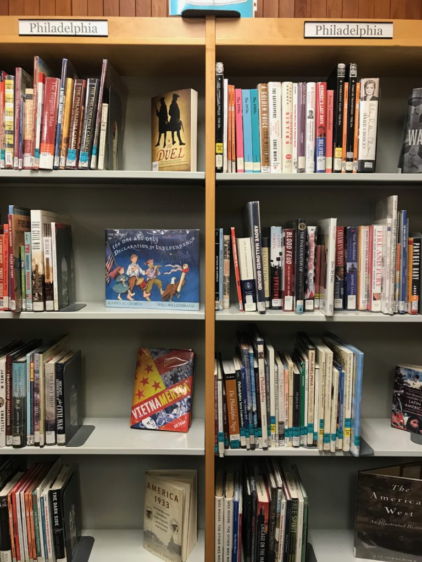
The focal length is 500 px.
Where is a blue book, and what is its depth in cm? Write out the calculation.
Position in the image: (403, 261)
Edge pixels: (402, 313), (403, 211)
Apparent size = √((403 − 402)² + (313 − 211)²) = 102 px
Real size ≈ 26.7 cm
Distance from the camera = focal length × real size / apparent size = 500 × 26.7 / 102 = 130.9 cm
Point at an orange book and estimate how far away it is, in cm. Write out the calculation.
Position in the image: (345, 128)
Edge pixels: (343, 173), (346, 82)
Apparent size = √((346 − 343)² + (173 − 82)²) = 91 px
Real size ≈ 23.0 cm
Distance from the camera = focal length × real size / apparent size = 500 × 23.0 / 91 = 126.4 cm
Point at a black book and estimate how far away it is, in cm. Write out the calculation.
Position in the image: (256, 251)
Edge pixels: (251, 201), (262, 312)
Apparent size = √((262 − 251)² + (312 − 201)²) = 112 px
Real size ≈ 28.8 cm
Distance from the camera = focal length × real size / apparent size = 500 × 28.8 / 112 = 128.6 cm
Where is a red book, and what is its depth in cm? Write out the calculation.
Position in the image: (49, 123)
Edge pixels: (45, 169), (52, 78)
Apparent size = √((52 − 45)² + (169 − 78)²) = 91 px
Real size ≈ 23.1 cm
Distance from the camera = focal length × real size / apparent size = 500 × 23.1 / 91 = 126.9 cm
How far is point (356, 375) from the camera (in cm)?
129.3
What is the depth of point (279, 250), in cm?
130.7
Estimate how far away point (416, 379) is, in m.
1.435
